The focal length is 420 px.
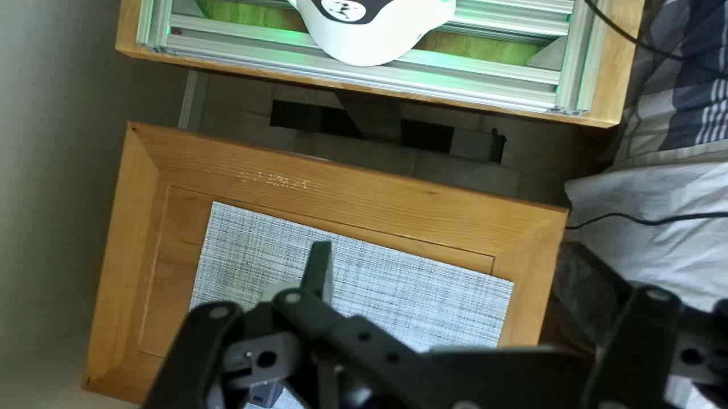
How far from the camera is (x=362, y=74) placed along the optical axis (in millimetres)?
479

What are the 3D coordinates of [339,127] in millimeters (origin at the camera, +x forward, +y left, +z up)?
(1189, 77, 228)

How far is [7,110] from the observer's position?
68.3cm

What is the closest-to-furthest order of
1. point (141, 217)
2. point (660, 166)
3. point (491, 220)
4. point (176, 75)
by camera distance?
point (491, 220) < point (141, 217) < point (660, 166) < point (176, 75)

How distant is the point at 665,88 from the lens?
72.3cm

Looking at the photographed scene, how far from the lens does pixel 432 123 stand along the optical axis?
1.127 m

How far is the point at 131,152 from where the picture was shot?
2.064 ft

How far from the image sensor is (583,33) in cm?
44.4

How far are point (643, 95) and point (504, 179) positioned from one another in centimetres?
45.0

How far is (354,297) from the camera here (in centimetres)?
59.9

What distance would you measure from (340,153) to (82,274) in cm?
70.2

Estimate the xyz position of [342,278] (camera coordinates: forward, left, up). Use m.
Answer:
(0.599, 0.036, -0.103)

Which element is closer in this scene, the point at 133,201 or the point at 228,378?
the point at 228,378

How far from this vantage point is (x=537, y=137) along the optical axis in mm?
1176

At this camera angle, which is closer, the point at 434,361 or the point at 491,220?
the point at 434,361

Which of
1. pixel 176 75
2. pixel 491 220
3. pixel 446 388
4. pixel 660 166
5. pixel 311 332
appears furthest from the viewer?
pixel 176 75

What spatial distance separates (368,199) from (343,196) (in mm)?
37

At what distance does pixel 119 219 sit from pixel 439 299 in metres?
0.496

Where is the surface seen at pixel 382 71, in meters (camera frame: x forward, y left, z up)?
(0.478, -0.018, 0.155)

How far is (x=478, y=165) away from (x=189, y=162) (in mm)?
813

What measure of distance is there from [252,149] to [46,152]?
1.504ft

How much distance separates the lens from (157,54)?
0.514 metres

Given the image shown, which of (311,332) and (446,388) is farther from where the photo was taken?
(311,332)
